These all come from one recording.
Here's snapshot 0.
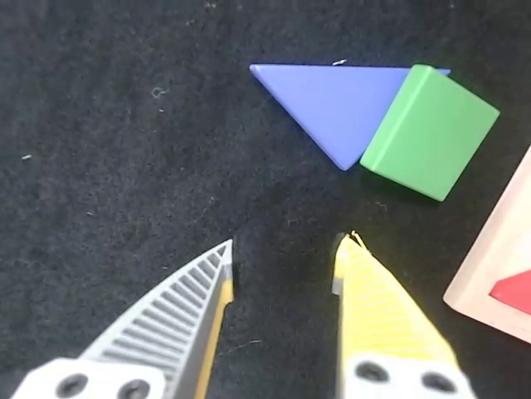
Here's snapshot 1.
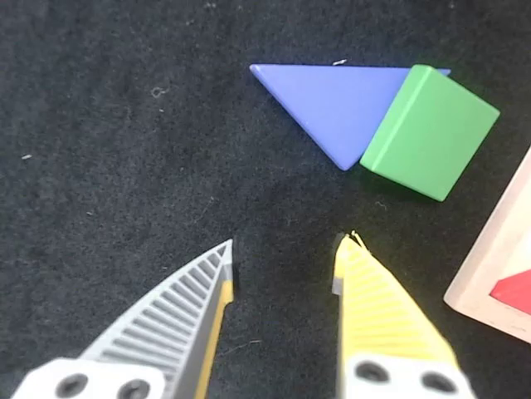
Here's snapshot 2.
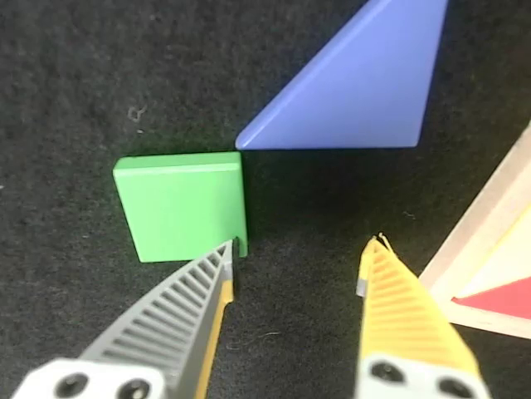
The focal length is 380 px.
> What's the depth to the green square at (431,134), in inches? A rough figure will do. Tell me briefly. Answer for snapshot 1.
Its depth is about 5 in.
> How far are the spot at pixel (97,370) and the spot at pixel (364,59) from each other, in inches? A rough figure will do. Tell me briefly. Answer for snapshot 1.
Around 5 in.
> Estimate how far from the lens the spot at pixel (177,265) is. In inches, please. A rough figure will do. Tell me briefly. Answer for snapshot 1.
The depth is 6 in.
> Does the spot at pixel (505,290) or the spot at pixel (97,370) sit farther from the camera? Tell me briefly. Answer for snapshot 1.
The farther one is the spot at pixel (505,290).
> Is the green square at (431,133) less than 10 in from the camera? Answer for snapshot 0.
yes
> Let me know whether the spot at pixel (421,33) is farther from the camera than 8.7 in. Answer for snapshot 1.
no
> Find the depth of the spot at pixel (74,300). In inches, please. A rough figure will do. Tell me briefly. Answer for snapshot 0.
Looks like 6 in.
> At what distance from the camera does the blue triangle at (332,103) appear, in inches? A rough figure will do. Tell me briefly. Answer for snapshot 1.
It's about 5 in away.
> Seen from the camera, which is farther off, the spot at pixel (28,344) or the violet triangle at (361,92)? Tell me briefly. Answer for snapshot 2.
My answer is the spot at pixel (28,344).
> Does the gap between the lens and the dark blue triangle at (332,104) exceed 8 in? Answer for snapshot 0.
no
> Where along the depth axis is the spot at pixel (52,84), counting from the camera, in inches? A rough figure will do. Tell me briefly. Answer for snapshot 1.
It's roughly 5 in from the lens.
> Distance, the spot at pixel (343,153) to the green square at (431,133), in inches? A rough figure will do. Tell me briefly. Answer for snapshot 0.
I'd say 1 in.
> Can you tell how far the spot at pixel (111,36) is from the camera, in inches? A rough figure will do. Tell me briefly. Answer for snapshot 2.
Approximately 4 in.
